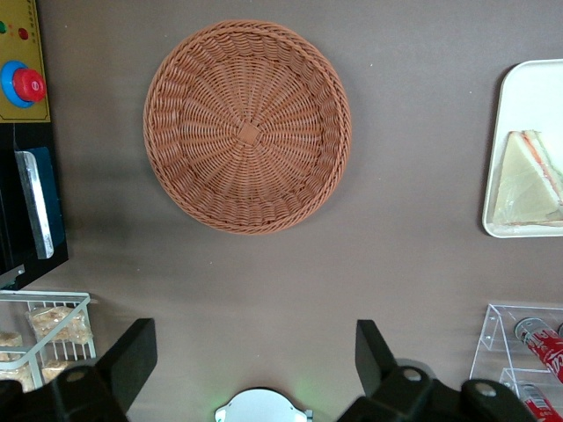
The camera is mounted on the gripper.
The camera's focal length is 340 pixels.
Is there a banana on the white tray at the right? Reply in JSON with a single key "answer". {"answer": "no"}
Of the two, the spot at pixel column 8, row 261 and the spot at pixel column 81, row 122, which one is farther back? spot at pixel column 81, row 122
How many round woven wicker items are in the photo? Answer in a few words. Just one
quick q: the sandwich at column 528, row 182 farther from cam than the spot at pixel column 221, row 335? (yes/no) no
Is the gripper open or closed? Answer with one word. Open
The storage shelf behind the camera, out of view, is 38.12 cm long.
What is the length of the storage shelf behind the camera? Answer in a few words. 38.12 cm
